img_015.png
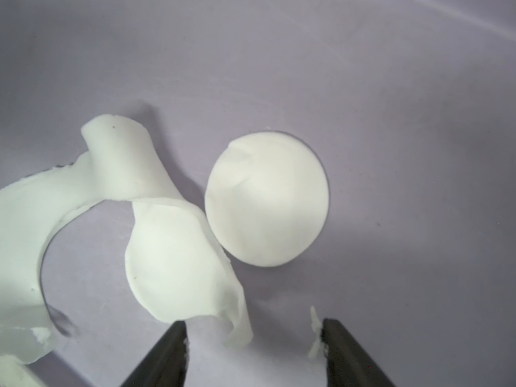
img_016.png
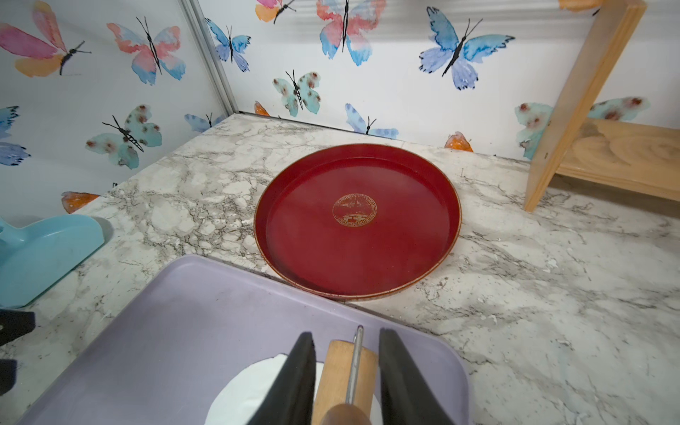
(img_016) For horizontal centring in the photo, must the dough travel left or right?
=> right
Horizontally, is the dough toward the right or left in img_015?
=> left
